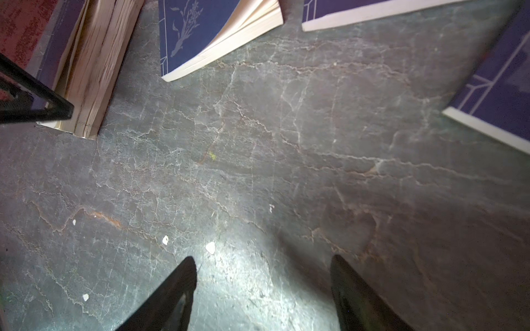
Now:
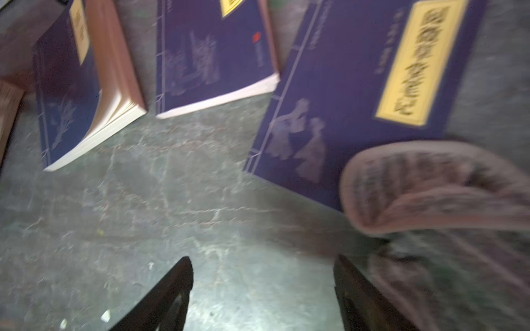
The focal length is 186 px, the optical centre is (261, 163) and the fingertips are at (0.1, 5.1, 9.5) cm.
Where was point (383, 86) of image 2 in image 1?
out of view
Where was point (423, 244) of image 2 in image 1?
out of view
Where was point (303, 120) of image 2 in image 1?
out of view
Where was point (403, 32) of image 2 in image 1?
out of view
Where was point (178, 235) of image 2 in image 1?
[313, 180]
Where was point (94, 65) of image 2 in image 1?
out of view
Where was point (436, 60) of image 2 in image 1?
out of view
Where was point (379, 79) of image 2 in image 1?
out of view
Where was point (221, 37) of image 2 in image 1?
out of view
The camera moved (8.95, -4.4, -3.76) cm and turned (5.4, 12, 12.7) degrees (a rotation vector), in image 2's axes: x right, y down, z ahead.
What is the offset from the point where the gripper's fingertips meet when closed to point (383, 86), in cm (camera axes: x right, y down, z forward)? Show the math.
In image 1: out of view, so can't triangulate
Depth by eye ≈ 15.4 cm
Right of the camera ≈ 10.1 cm
Down from the camera ≈ -6.0 cm
From the fingertips = (right, down, depth) − fingertips = (10.1, -6.0, 15.4) − (0.1, 5.1, 9.5) = (10.0, -11.1, 5.9) cm
Between the fingers? no
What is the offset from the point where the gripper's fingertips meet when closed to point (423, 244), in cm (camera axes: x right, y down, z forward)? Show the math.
In image 1: out of view, so can't triangulate
Depth by eye ≈ 11.0 cm
Right of the camera ≈ 9.6 cm
Down from the camera ≈ 4.5 cm
From the fingertips = (right, down, depth) − fingertips = (9.6, 4.5, 11.0) − (0.1, 5.1, 9.5) = (9.5, -0.6, 1.5) cm
Between the fingers? no
